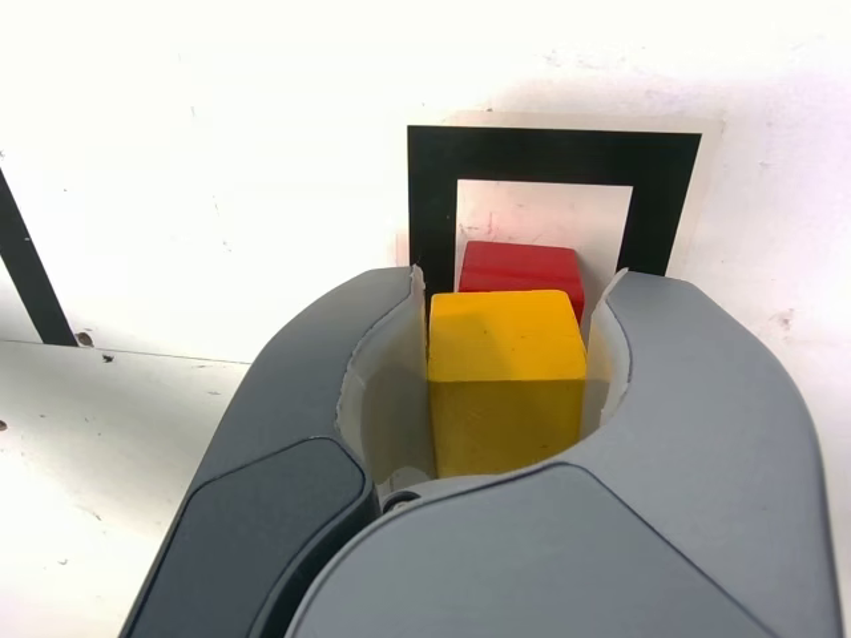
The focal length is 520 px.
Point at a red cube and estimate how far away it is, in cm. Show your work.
Position in the image: (521, 263)
Edge pixels: (464, 257), (582, 287)
Apparent size = √((582 − 464)² + (287 − 257)²) = 122 px
Physical size ≈ 4.3 cm
Distance = focal length × physical size / apparent size = 520 × 4.3 / 122 = 18.3 cm
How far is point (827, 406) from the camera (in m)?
0.213
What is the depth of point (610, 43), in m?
0.158
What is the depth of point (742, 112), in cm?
16.3
